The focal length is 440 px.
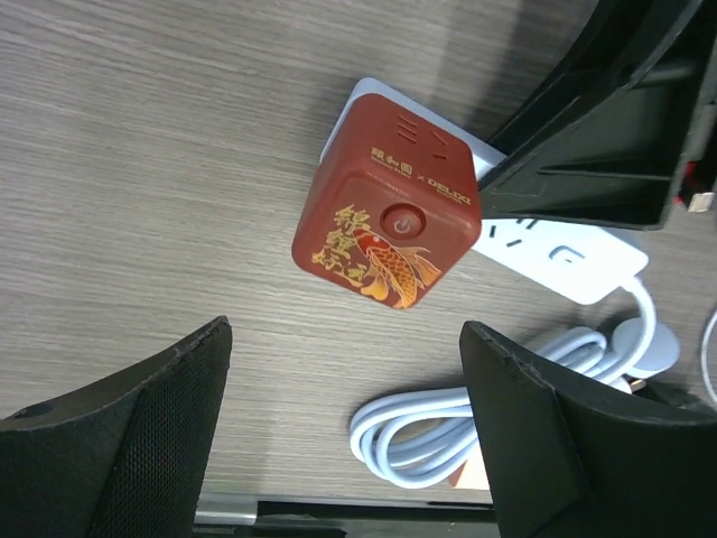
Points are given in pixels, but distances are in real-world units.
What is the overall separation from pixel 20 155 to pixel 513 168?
23.0 cm

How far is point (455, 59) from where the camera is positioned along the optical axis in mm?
220

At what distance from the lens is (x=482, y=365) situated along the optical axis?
122 millimetres

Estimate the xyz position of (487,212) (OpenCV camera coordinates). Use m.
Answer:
(0.060, -0.028, 0.206)

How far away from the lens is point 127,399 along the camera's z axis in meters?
0.078

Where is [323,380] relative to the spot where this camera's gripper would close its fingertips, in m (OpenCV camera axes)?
(-0.020, 0.051, 0.131)

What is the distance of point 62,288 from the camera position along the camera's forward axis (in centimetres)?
23.5

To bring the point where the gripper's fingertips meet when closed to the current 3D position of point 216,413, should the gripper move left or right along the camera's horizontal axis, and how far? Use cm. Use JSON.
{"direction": "left", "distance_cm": 3.8}

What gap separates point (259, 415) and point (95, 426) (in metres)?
0.230

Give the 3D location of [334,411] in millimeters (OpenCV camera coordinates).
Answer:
(-17, 93, 292)

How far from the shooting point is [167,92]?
0.680 ft

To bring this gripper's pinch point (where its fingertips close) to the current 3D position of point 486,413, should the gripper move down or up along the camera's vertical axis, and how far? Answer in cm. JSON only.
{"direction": "down", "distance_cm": 2.0}

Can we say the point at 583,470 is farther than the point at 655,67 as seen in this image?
No

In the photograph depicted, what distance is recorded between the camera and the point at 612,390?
84mm

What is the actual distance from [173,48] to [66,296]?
14.2 cm

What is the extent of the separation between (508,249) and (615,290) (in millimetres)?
114

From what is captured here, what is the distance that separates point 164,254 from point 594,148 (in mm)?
213

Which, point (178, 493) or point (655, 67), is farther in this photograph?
point (655, 67)

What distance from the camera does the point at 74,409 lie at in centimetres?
7.2

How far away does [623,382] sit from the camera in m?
0.282

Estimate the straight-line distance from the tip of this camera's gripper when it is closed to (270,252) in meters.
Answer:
0.109

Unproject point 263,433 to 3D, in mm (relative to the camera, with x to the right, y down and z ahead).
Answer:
(-63, 107, 290)

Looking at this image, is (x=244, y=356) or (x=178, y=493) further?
(x=244, y=356)

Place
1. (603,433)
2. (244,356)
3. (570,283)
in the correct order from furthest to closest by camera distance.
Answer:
(244,356)
(570,283)
(603,433)

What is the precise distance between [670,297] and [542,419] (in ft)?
0.902

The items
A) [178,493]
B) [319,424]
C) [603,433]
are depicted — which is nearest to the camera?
[603,433]

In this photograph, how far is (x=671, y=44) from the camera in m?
0.147
